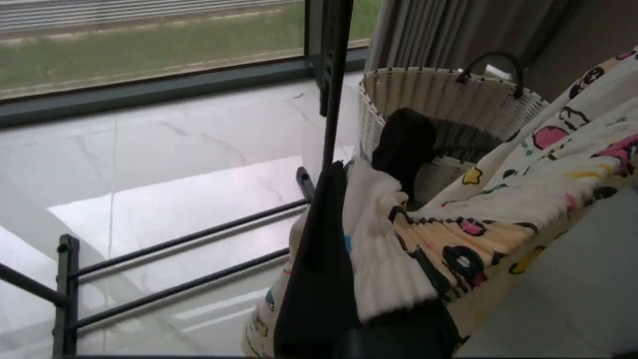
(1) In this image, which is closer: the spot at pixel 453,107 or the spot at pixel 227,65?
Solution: spot at pixel 453,107
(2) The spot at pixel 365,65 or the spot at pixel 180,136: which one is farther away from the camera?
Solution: spot at pixel 365,65
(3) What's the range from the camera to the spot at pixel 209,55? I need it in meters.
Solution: 1.30
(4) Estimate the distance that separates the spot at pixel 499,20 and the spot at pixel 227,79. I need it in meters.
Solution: 1.16
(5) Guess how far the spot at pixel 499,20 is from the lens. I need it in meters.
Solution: 1.34
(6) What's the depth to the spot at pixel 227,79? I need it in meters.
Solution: 1.33
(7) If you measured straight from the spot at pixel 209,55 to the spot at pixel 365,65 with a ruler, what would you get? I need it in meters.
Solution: 0.68
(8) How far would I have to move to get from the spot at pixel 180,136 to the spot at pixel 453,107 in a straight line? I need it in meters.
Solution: 0.94
